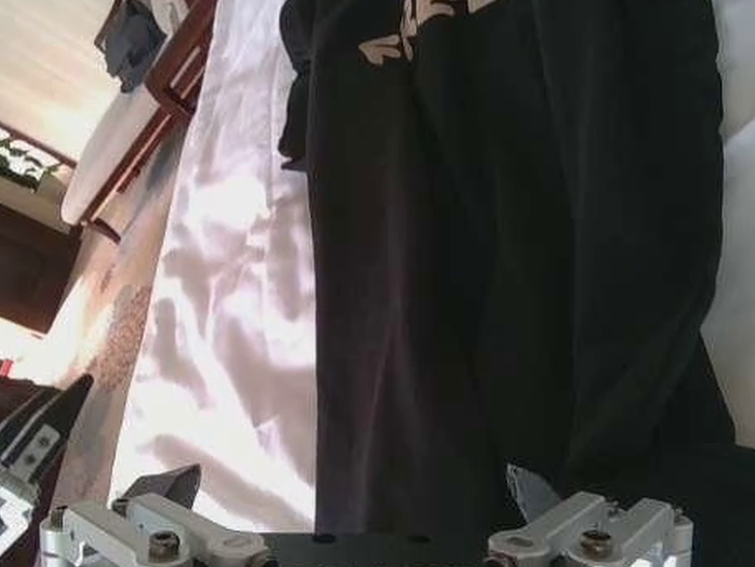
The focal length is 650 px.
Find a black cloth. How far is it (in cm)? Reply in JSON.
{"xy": [503, 126], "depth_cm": 36.6}
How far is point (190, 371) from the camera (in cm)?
57.3
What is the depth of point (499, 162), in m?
0.351
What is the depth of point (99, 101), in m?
4.150
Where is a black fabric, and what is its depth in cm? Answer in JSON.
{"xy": [136, 38], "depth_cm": 323.8}
